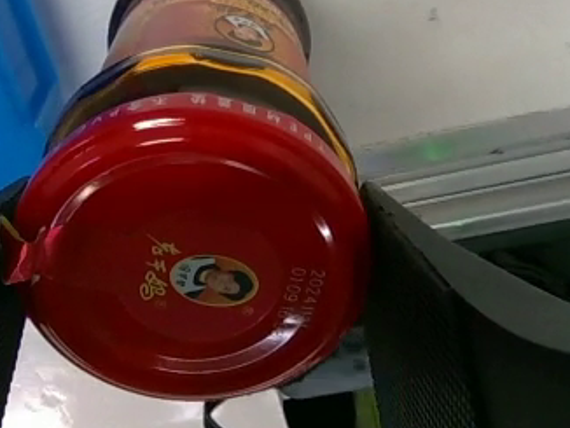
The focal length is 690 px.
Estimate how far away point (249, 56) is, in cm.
14.1
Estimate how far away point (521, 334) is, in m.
0.070
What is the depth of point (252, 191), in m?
0.114
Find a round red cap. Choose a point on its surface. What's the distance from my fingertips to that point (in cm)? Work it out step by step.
Where the fingertips would meet: pixel (198, 198), depth: about 14.9 cm
Round red cap: pixel (186, 259), depth: about 11.9 cm
Forward = object depth - fingertip depth = 11.9 - 14.9 = -3.0 cm
Right of the fingertips: about -0.1 cm
Down from the fingertips: about 0.7 cm
Total distance = sqrt(forward^2 + right^2 + down^2) = sqrt((-3.0)^2 + (-0.1)^2 + 0.7^2) = 3.1 cm
